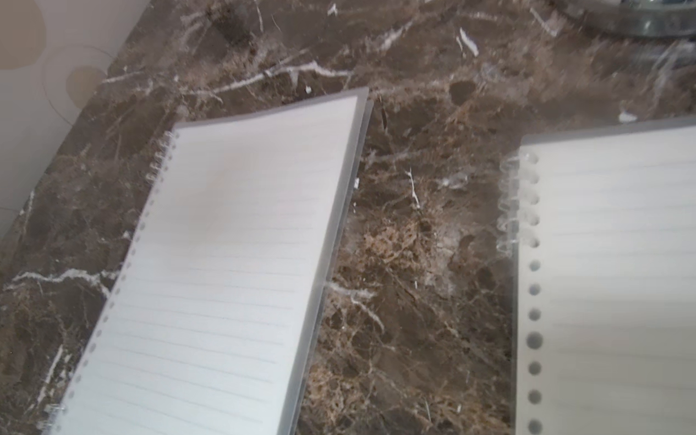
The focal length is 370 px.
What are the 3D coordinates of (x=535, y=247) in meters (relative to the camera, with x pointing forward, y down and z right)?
(0.145, 0.012, 0.079)

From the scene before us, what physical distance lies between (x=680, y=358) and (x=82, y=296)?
0.39m

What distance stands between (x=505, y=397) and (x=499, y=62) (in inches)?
6.53

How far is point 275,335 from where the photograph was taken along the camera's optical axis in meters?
0.20

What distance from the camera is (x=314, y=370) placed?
182 millimetres

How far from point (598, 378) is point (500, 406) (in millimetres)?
37

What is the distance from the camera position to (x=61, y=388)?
0.935 feet

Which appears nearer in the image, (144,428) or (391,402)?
(391,402)

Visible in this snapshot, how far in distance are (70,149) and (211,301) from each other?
340 mm

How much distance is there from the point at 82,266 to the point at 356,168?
264 millimetres

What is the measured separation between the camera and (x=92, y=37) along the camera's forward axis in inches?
22.10

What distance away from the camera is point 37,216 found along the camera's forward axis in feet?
1.42

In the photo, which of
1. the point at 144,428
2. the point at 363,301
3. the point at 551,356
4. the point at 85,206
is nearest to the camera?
the point at 551,356

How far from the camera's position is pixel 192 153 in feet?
1.06

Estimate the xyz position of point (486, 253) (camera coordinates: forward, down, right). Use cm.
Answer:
(16.2, 1.6, 6.4)

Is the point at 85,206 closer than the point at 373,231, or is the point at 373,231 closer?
the point at 373,231

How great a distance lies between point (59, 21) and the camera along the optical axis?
21.05 inches

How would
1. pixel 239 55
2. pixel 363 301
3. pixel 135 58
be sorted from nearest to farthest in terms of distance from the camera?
pixel 363 301, pixel 239 55, pixel 135 58

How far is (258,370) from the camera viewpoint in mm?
198

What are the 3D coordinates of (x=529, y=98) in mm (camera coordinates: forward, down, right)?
(186, -57, 95)

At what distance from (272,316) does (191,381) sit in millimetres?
61

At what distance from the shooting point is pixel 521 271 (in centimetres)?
14.7

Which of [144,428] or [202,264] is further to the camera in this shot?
[202,264]
